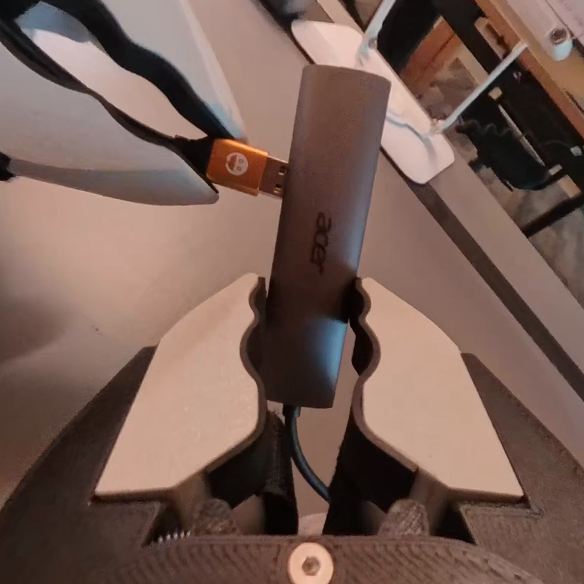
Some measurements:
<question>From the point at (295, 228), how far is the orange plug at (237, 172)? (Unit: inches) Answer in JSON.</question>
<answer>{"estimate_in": 1.0}</answer>
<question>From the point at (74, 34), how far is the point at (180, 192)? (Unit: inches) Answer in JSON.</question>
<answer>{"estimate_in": 2.3}</answer>
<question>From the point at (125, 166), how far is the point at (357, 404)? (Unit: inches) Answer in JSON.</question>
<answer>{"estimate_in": 3.4}</answer>
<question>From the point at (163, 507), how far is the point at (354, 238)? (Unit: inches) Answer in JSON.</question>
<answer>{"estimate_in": 3.6}</answer>
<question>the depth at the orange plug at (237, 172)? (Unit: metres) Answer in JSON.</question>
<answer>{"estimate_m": 0.124}</answer>
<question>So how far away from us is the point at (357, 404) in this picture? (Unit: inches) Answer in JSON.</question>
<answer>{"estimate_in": 3.0}</answer>
